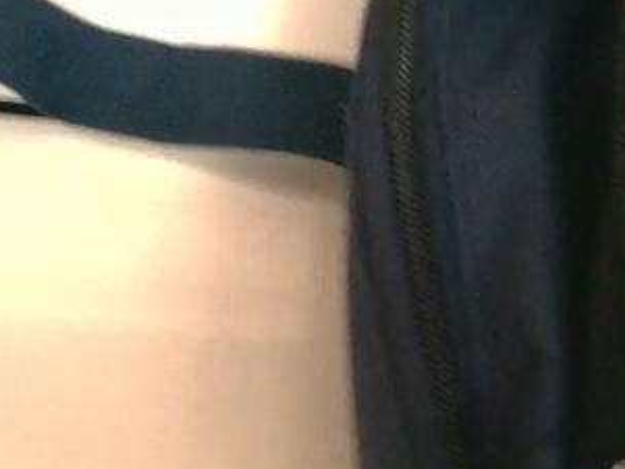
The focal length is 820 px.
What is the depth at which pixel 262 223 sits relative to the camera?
17.1 centimetres

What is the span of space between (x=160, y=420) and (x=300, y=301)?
36 millimetres

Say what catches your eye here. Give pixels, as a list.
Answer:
- student bag [584,243]

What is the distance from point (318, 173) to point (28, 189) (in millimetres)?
60

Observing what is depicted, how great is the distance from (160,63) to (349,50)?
0.041 metres

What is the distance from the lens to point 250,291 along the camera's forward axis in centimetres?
16.6

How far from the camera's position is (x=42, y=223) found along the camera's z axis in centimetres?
16.7

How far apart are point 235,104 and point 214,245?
31 millimetres

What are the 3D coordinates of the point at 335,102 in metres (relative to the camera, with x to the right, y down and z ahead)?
(0.005, -0.027, 0.178)

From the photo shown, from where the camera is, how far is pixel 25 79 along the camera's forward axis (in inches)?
6.86

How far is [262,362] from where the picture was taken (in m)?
0.161

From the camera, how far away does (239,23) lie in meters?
0.185

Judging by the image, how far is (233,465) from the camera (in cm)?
15.5

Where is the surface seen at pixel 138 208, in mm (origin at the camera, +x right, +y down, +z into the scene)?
(-36, -5, 169)

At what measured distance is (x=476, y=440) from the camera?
115 millimetres
